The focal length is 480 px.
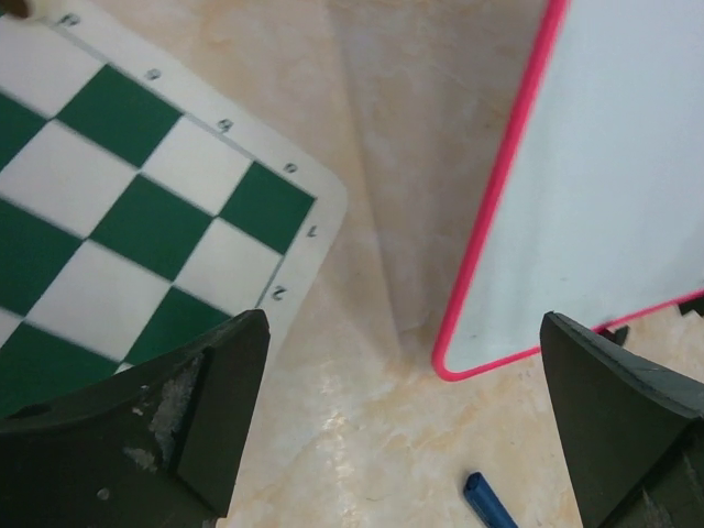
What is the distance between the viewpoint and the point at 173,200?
0.22 meters

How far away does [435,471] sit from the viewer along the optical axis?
0.25m

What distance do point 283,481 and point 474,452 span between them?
4.42 inches

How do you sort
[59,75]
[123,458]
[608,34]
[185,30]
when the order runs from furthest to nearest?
1. [185,30]
2. [59,75]
3. [608,34]
4. [123,458]

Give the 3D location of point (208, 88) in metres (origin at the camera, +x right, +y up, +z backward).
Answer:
(-0.070, 0.087, -0.242)

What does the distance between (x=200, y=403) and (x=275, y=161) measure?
6.66 inches

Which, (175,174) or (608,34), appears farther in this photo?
(175,174)

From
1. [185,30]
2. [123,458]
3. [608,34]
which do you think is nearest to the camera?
[123,458]

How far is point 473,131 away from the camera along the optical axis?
1.055 ft

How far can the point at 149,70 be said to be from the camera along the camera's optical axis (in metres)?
0.23

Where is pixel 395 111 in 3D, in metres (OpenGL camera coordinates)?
(0.028, 0.095, -0.294)

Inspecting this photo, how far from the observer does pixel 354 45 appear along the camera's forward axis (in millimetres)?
291

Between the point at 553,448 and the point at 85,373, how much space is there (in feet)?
0.87

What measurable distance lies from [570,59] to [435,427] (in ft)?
0.63

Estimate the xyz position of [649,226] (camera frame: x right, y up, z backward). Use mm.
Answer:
(175, 22, -262)

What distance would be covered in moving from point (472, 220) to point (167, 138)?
0.18 meters

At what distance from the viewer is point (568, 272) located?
244 millimetres

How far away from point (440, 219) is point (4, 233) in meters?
0.21

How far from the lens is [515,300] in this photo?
0.23 m

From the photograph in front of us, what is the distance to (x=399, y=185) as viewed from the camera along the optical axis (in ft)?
0.93

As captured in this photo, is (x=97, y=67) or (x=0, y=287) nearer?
(x=0, y=287)

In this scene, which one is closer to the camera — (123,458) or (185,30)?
(123,458)

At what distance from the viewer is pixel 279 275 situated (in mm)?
237
